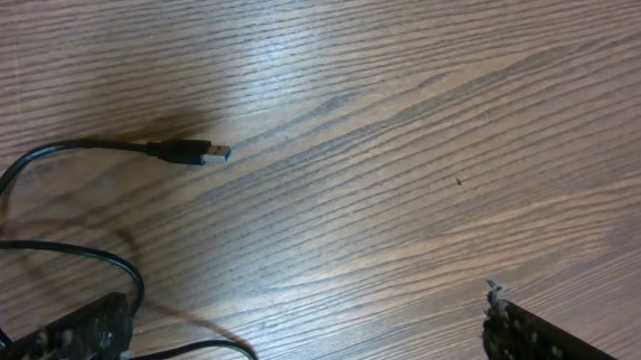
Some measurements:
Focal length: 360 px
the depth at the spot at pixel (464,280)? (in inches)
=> Approx. 12.0 inches.
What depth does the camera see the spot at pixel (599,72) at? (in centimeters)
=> Approx. 29.1 centimeters.
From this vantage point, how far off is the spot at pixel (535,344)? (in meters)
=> Approx. 0.075 meters.
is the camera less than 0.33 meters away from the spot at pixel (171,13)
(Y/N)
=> Y.
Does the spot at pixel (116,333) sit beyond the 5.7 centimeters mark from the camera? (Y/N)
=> Y.
